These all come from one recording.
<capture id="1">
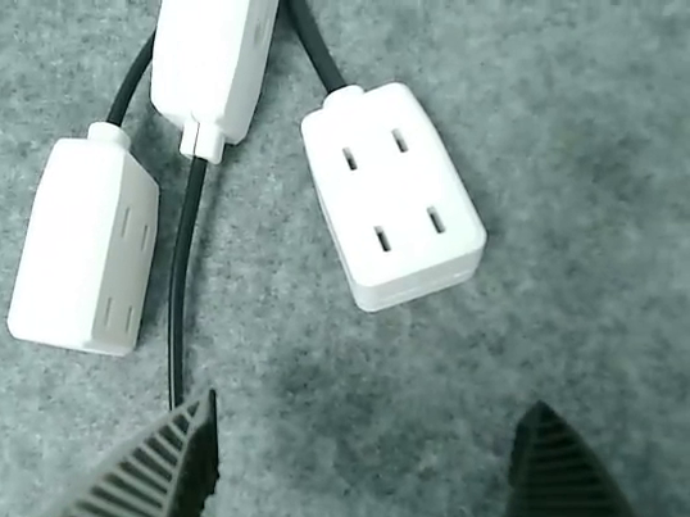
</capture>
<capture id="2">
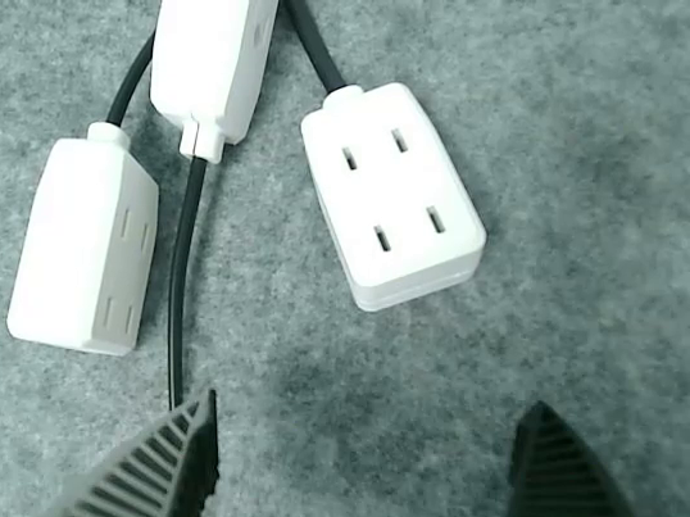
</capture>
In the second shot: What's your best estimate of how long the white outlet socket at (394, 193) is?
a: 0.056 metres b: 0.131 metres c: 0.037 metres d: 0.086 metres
a
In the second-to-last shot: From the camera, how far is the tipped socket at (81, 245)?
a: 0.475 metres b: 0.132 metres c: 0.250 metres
b
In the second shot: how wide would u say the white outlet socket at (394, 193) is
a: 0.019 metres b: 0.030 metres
b
